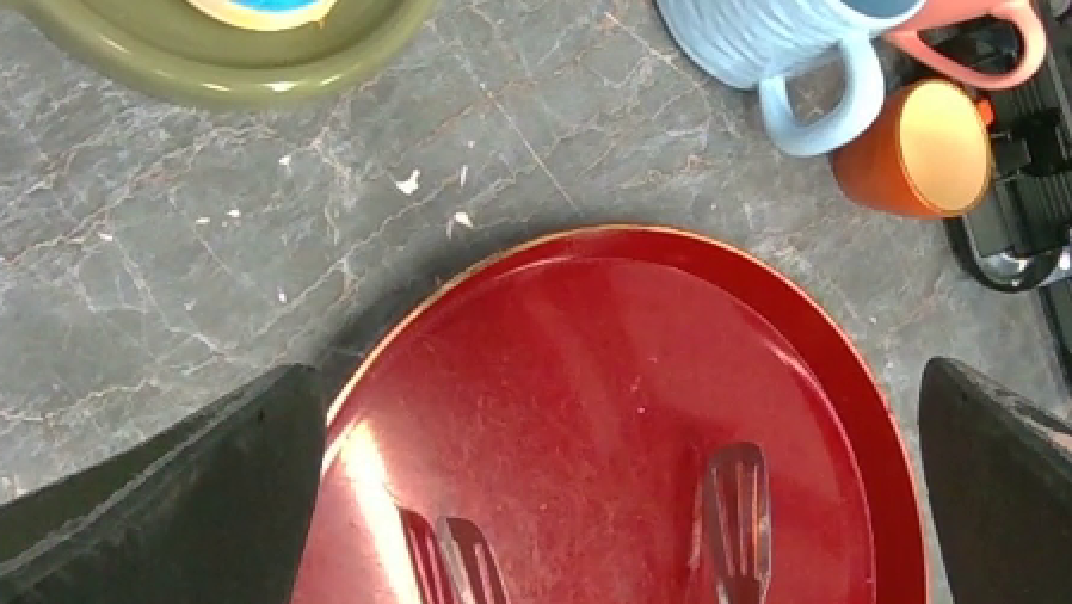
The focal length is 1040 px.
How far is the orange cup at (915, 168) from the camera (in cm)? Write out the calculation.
True size ≈ 7.0 cm
Endpoints: (875, 209), (978, 106)
Apparent size = √((978 − 875)² + (209 − 106)²) = 146 px
Depth = focal length × true size ÷ apparent size = 1040 × 7.0 ÷ 146 = 49.9 cm
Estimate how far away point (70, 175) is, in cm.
32.6
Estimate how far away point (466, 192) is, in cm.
40.1
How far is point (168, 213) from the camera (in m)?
0.34
